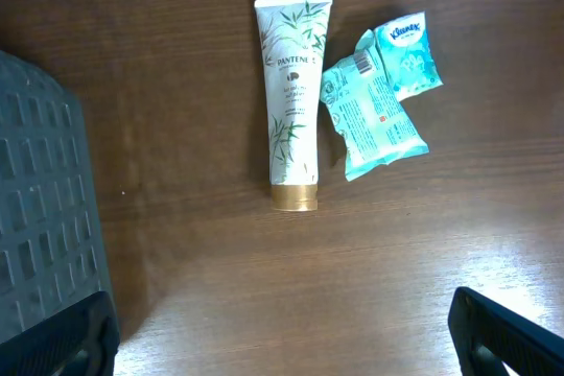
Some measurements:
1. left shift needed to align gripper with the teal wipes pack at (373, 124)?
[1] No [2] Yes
1
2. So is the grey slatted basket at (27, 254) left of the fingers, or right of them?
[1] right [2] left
2
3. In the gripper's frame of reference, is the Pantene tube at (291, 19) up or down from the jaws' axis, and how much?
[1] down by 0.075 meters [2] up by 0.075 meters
2
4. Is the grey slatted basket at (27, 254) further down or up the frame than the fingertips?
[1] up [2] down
1
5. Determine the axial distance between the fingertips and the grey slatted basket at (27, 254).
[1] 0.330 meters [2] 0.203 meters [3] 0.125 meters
3
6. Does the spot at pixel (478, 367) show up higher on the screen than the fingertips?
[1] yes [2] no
2
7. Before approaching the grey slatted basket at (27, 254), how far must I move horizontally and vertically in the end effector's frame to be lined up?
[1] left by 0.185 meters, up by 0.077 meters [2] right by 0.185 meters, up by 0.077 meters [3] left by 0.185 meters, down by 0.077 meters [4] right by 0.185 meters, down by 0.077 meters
3
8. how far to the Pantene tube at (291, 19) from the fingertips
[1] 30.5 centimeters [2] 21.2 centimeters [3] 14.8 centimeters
1
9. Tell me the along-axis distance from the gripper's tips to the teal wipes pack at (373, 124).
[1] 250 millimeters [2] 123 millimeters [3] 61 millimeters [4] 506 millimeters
1
